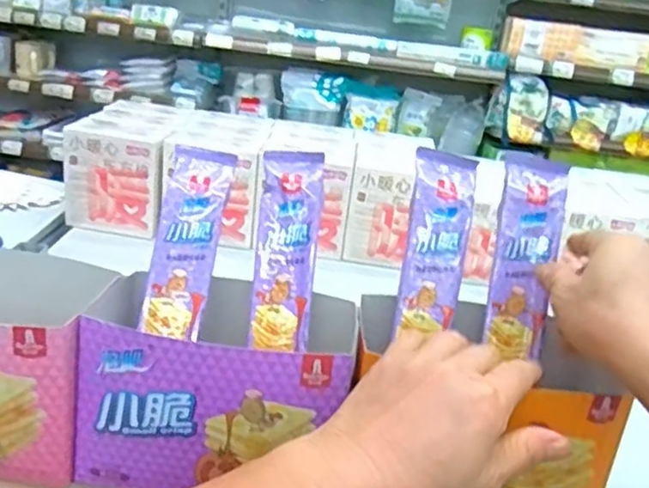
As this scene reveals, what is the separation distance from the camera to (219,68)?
2.062 metres

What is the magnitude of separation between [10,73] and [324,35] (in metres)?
0.970

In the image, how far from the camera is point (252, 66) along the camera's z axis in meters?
2.071

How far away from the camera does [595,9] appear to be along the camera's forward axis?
5.930 feet

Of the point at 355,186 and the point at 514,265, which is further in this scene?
the point at 355,186

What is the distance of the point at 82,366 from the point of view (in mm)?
385

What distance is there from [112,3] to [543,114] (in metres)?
1.307

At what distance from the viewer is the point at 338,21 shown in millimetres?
2061

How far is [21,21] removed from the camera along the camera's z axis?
1919 millimetres

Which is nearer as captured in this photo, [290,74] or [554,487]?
[554,487]

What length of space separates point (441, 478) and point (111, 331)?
0.203 meters

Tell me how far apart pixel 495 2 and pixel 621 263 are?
1.884 m

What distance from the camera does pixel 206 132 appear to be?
805 millimetres

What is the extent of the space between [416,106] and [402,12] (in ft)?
0.923

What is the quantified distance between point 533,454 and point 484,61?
1.735 m

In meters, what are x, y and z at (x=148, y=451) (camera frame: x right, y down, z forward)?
(-0.105, 0.124, 0.396)

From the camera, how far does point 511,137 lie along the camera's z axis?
1932 mm

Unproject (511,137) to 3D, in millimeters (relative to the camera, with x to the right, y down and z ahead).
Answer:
(547, -313, 1930)

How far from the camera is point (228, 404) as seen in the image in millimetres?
377

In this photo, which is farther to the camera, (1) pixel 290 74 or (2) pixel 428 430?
(1) pixel 290 74

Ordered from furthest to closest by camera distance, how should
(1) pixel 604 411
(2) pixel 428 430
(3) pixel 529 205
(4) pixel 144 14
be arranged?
(4) pixel 144 14, (3) pixel 529 205, (1) pixel 604 411, (2) pixel 428 430

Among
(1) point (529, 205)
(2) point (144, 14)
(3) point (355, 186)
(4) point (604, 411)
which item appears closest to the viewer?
(4) point (604, 411)

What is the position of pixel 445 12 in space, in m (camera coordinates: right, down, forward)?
(0.355, -0.681, 1.941)
